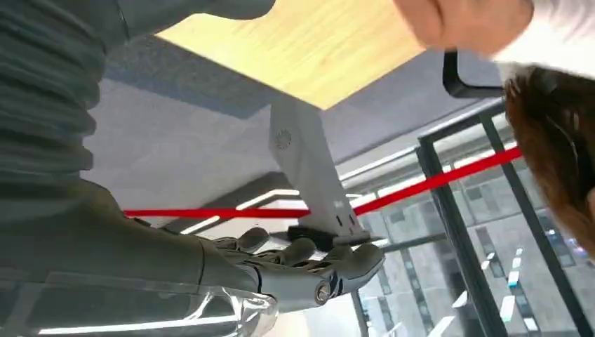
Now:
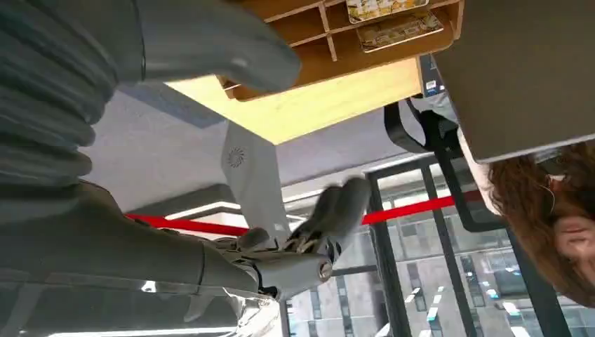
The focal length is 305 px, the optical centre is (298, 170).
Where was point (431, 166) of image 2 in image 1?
[494, 118]
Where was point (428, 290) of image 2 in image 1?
[504, 254]
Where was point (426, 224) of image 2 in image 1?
[492, 184]
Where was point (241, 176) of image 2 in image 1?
[292, 158]
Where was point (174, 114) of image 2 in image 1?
[216, 108]
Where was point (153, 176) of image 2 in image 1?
[207, 173]
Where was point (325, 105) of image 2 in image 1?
[377, 51]
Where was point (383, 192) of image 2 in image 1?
[441, 156]
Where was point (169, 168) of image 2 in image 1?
[221, 163]
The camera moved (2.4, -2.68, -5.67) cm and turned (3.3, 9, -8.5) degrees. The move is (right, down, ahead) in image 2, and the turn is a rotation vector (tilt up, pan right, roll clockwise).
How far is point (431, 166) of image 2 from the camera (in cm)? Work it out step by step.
In image 1: (494, 118)
Lens distortion: small
Corrected for the turn = (494, 118) rotated by (-3.3, -9, 8.5) degrees = (435, 163)
Disparity in x = 435 - 431 = 4 px, too small to triangulate
Depth ≈ 323.4 cm
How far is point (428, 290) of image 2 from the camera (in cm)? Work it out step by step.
In image 1: (504, 254)
Lens distortion: small
Corrected for the turn = (504, 254) rotated by (-3.3, -9, 8.5) degrees = (429, 290)
Disparity in x = 429 - 428 = 1 px, too small to triangulate
Depth ≈ 301.5 cm
